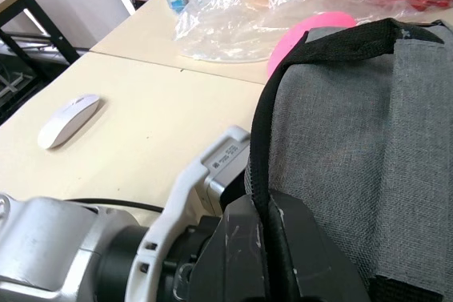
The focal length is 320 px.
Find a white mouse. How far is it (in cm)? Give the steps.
Position in the image: (68, 118)
Opposite edges: (40, 146), (92, 95)
Size in the image = √((92 − 40)² + (146 − 95)²) = 73 px
Real size ≈ 10.6 cm
Distance = focal length × real size ÷ size in the image = 320 × 10.6 ÷ 73 = 46.5 cm
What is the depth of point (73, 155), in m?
0.414
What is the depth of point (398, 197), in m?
0.090
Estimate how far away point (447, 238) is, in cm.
8.5
